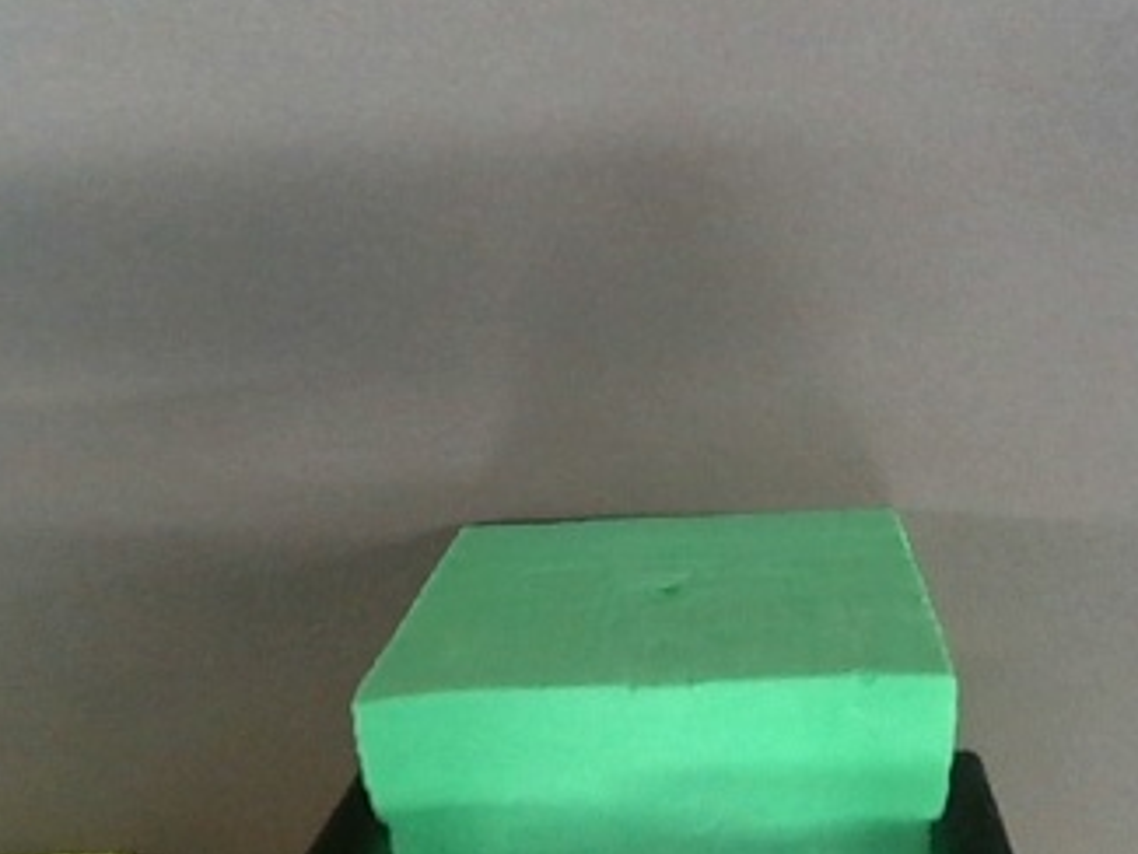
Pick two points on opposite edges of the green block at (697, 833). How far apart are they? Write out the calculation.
True size ≈ 5.3 cm
Edges: (393, 833), (926, 833)
Size in the image = 926 - 393 = 533 px
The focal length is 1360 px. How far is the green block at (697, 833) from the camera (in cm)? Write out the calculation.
Distance from the camera = focal length * true size / size in the image = 1360 * 5.3 / 533 = 13.5 cm
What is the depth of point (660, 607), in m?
0.154
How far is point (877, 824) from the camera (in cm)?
13.5
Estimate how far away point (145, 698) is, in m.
0.203
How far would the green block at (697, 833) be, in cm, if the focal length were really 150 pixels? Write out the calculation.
Distance from the camera = focal length * true size / size in the image = 150 * 5.3 / 533 = 1.5 cm
